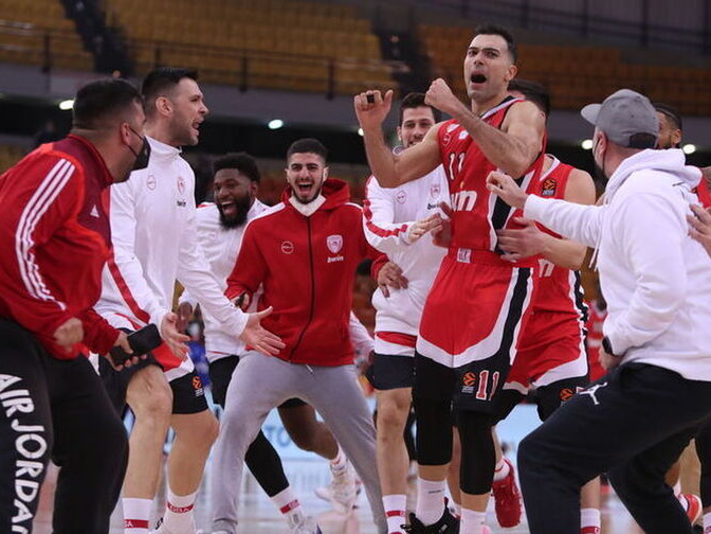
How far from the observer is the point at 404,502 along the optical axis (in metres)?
7.42

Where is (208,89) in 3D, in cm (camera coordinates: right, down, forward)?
(-269, -325, 2393)

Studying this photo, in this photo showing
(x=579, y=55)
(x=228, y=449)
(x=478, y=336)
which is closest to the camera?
(x=478, y=336)

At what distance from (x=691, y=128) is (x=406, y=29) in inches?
269

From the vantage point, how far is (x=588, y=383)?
23.7ft

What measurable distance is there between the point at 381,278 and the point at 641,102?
2860 mm

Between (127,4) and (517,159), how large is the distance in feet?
69.5

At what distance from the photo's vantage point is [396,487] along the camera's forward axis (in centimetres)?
744

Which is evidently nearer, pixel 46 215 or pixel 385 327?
pixel 46 215

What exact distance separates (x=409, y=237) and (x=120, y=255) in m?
1.52

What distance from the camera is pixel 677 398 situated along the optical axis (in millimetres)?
5037

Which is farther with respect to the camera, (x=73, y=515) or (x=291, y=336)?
(x=291, y=336)

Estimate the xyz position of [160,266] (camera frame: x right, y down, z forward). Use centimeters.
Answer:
(-106, 0, 711)

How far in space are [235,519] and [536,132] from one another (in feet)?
9.60

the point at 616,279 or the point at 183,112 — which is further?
the point at 183,112

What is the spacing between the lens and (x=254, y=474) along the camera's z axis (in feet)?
27.7

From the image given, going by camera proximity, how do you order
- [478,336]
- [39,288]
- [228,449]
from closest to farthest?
[39,288]
[478,336]
[228,449]

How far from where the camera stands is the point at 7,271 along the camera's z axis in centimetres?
468

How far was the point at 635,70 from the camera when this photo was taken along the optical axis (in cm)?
2850

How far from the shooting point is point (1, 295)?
470 cm

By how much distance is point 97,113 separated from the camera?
5266 mm

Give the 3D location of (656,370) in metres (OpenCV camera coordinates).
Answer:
(1.17, 0.40, 5.05)

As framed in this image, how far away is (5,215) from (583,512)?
3.63 metres
